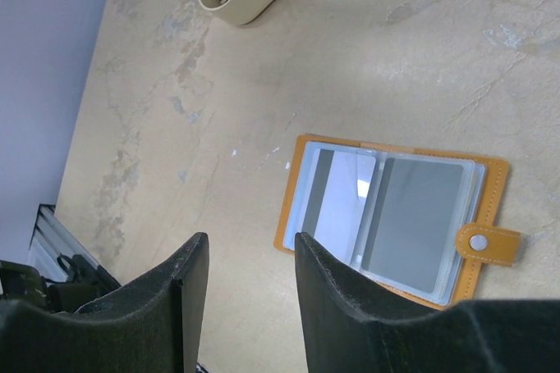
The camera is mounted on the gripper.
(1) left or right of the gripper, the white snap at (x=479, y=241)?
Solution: Right.
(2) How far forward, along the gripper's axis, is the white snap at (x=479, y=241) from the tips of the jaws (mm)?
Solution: 26 millimetres.
